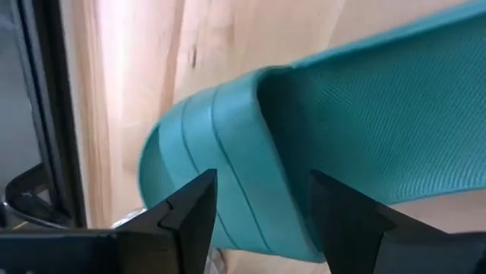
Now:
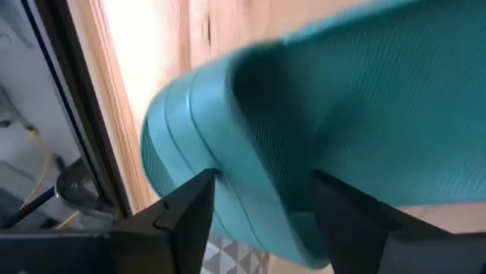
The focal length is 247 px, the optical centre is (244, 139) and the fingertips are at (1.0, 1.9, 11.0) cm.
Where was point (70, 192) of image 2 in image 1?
[21, 201]
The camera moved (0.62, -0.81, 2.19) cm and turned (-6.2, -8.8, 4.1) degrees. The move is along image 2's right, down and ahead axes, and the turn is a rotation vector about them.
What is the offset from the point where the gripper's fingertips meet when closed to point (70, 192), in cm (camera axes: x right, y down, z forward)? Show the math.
In image 1: (21, 201)
Lens distortion: small
Without the rotation = (21, 201) rotated by (6.2, 8.8, -4.1) degrees = (89, 180)
Shift in x = 89 - 70 = 19 px
Pixels from centre = 89 - 244 = -155 px
Depth = (focal length * move right - pixels from centre * move ahead) / shift = (247 * 0.62 - (-155) * 2.19) / 19 = (153.14 - (-339.45)) / 19 = 492.59 / 19 = 25.9 cm
Right of the camera ~ -18.6 cm
Down from the camera ~ 5.7 cm
Offset = (right, down, depth) - fingertips = (-18.6, 5.7, 25.9) - (1.0, 1.9, 11.0) = (-19.6, 3.8, 14.9) cm
If I closed now, would that point be between the fingertips? no
